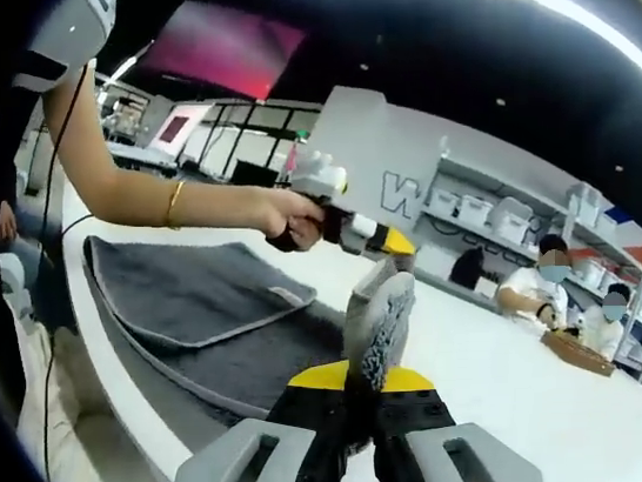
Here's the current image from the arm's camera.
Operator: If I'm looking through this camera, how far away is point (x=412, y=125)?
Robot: Depth: 282.6cm.
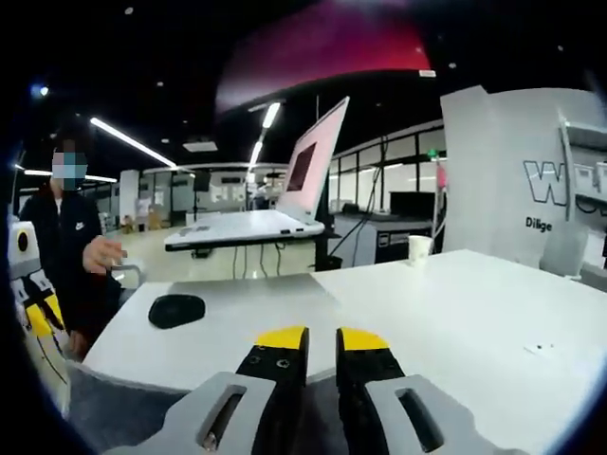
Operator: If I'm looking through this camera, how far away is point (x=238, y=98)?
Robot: Depth: 42.9cm.
